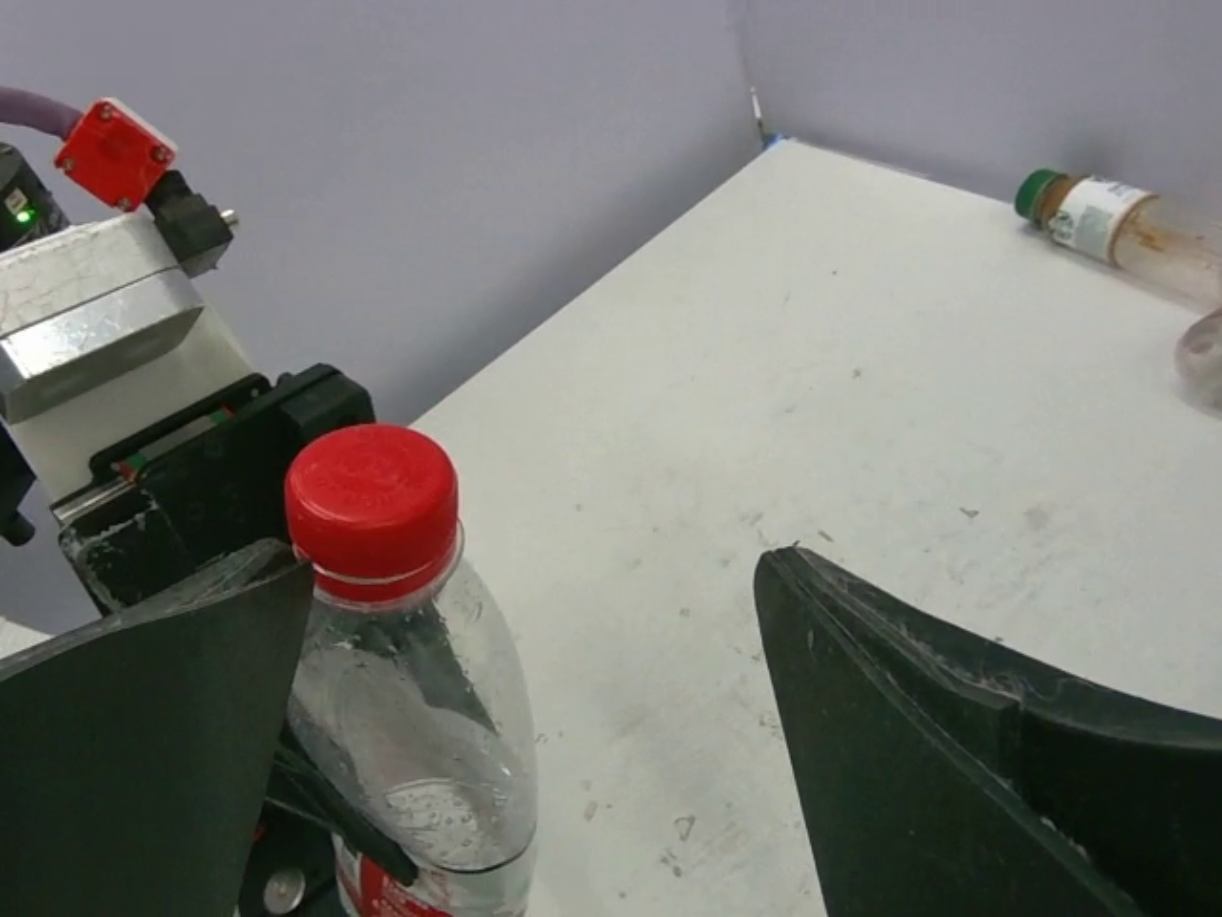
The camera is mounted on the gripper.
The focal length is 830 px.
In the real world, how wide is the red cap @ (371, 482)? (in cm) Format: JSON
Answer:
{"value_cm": 3.0}
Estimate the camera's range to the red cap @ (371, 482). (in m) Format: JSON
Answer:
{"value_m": 0.149}
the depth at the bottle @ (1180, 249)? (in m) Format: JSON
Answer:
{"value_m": 0.561}
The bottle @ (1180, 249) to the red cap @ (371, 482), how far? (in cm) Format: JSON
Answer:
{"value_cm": 63.9}
